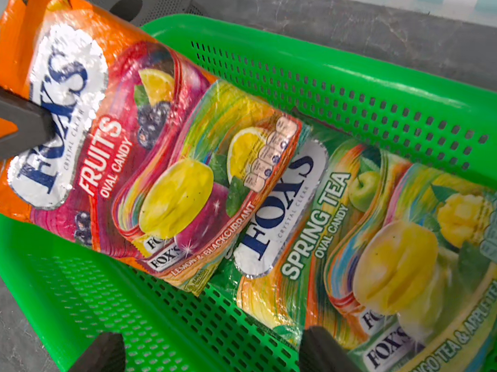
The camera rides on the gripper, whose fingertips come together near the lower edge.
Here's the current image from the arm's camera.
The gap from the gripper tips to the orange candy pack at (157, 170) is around 4 in.
